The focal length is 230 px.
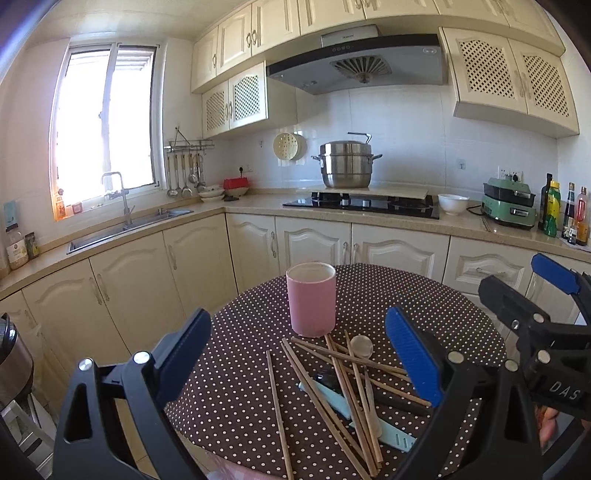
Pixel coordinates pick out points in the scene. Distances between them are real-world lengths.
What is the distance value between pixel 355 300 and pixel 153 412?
44.8 cm

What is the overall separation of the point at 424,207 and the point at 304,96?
114.0cm

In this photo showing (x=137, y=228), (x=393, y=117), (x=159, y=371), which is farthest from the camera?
(x=393, y=117)

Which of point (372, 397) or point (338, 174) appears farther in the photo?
point (338, 174)

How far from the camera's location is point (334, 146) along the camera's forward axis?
3.372 ft

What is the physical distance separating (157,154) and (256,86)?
0.896 meters

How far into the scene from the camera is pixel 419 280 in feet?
1.651

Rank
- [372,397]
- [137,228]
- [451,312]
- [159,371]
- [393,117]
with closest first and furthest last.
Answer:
[159,371]
[372,397]
[451,312]
[137,228]
[393,117]

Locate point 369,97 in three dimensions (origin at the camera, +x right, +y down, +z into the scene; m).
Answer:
(0.452, -0.935, 1.139)

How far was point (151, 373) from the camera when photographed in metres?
0.063

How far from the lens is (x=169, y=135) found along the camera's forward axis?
1.397 metres

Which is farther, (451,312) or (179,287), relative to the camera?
(179,287)

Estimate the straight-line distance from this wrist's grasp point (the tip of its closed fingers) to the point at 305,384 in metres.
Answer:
0.190

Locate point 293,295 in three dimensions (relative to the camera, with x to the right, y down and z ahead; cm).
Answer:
(-0.6, 7.4, 35.0)

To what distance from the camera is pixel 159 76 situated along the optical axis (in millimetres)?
1174

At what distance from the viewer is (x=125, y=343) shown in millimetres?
842

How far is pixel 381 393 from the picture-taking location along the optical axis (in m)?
0.237

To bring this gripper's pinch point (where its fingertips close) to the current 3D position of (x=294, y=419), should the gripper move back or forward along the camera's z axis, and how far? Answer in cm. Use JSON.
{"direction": "forward", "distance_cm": 8.5}

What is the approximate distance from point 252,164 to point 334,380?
6.116ft

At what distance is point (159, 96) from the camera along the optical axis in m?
1.244

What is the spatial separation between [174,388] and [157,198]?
1.749m

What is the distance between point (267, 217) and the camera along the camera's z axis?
3.764ft

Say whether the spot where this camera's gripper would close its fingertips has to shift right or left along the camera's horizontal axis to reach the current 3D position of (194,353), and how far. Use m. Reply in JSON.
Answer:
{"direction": "left", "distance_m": 0.046}

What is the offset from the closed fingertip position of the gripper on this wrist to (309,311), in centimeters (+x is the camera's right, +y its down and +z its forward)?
(2.0, 6.5, 21.6)

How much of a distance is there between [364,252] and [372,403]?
2.408ft

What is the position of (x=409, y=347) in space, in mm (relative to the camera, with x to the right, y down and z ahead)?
(49, 44, 85)
